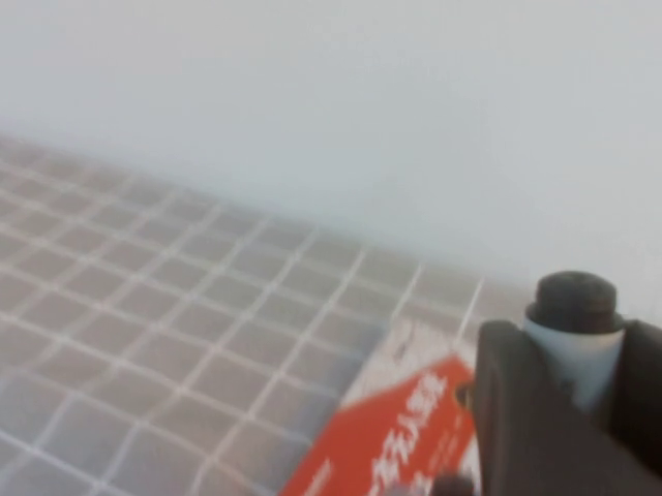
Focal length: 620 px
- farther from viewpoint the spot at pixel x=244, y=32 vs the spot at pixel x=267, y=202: spot at pixel x=267, y=202
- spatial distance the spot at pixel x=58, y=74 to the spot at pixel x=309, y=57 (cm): 26.2
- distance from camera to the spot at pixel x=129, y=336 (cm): 43.3
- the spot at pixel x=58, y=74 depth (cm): 58.2
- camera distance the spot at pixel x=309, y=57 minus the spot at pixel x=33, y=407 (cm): 8.6
